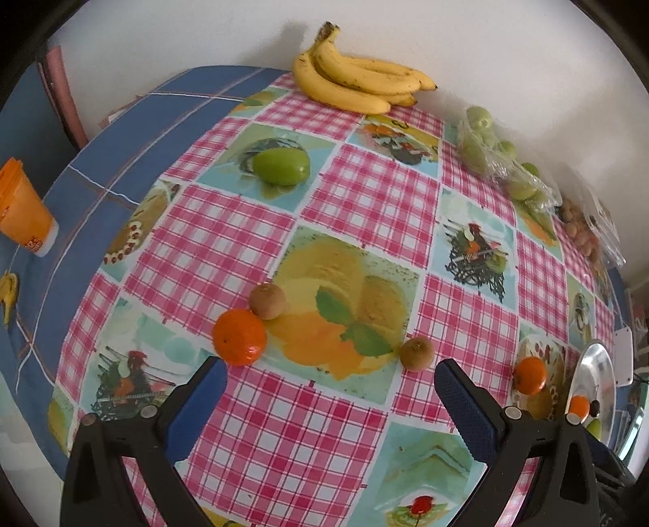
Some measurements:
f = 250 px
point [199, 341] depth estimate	16 cm
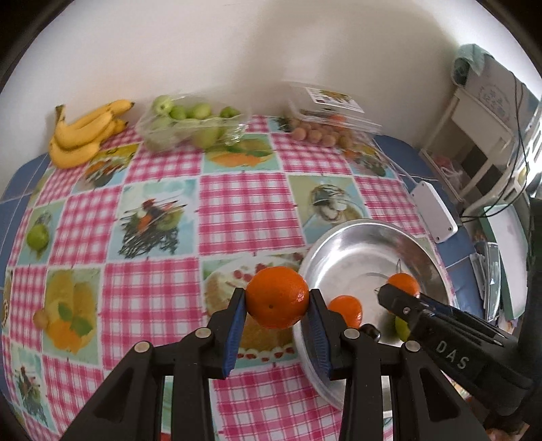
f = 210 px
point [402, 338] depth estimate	18 cm
